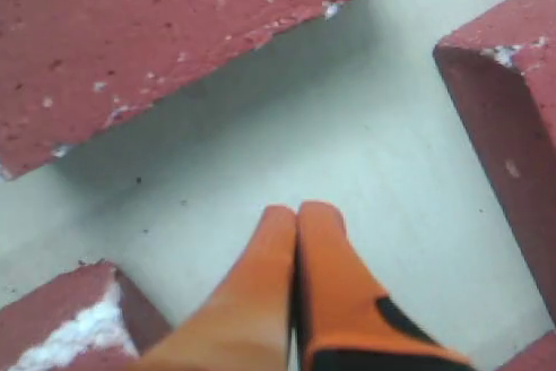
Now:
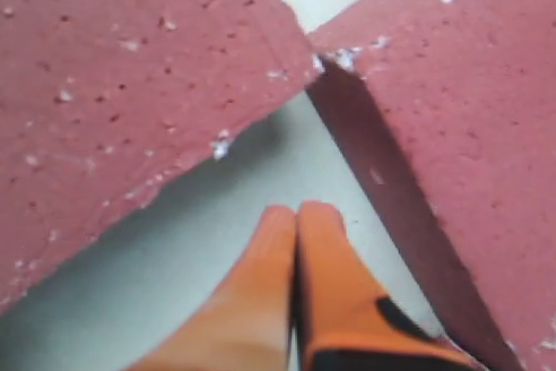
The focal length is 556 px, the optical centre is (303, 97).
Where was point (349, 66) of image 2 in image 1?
[508, 62]
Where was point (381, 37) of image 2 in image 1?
[541, 38]
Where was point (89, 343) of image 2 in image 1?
hidden
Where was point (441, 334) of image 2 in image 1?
[552, 330]
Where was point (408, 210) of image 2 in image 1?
[543, 206]
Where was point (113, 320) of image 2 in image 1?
hidden
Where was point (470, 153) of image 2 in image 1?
out of view
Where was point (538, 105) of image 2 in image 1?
out of view
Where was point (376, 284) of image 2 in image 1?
on the gripper
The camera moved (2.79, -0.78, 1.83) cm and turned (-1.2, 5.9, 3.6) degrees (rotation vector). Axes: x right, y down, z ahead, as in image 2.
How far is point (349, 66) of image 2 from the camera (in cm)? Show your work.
Match in image 1: (508, 62)
Lens distortion: small
With the camera's turn undone = (508, 62) rotated by (1.2, -5.9, -3.6) degrees = (443, 41)
Parallax in x = 443 - 349 = 94 px
Pixels from centre = 443 - 303 = 140 px
Depth = (focal length * move right - pixels from centre * move ahead) / parallax = (556 * 2.79 - 140 * 1.83) / 94 = (1551.24 - 256.2) / 94 = 1295.04 / 94 = 13.8 cm
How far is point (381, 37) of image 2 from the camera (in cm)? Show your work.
Match in image 1: (541, 38)
Lens distortion: small
With the camera's turn undone = (541, 38) rotated by (1.2, -5.9, -3.6) degrees = (472, 16)
Parallax in x = 472 - 381 = 91 px
Pixels from centre = 472 - 303 = 169 px
Depth = (focal length * move right - pixels from centre * move ahead) / parallax = (556 * 2.79 - 169 * 1.83) / 91 = (1551.24 - 309.27) / 91 = 1241.97 / 91 = 13.6 cm
